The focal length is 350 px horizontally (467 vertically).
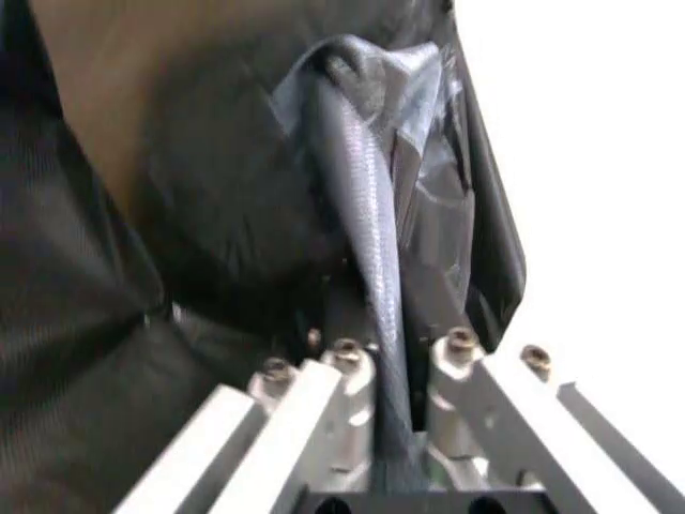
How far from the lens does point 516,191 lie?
28.2 centimetres

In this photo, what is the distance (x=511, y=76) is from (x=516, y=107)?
1.8 centimetres

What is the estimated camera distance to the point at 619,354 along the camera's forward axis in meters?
0.30

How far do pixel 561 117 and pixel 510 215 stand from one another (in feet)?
0.24

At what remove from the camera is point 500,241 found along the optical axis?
252mm

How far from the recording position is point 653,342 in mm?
292

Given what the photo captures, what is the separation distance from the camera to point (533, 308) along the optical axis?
11.85 inches

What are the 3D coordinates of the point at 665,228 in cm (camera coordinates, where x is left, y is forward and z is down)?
(-26.1, 27.3, -1.8)

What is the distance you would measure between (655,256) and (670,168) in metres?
0.05

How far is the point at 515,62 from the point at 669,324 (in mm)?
211

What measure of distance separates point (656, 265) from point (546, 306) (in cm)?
8.6

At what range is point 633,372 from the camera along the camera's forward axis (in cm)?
30.0

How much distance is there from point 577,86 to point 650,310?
15.5 centimetres

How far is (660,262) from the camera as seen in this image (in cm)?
27.8

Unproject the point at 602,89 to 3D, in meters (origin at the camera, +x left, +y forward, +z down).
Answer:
(-0.200, 0.259, -0.096)

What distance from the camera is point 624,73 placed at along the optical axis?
255 millimetres

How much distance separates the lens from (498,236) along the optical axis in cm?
25.2

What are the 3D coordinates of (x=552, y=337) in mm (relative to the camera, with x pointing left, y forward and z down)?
(-190, 304, 52)
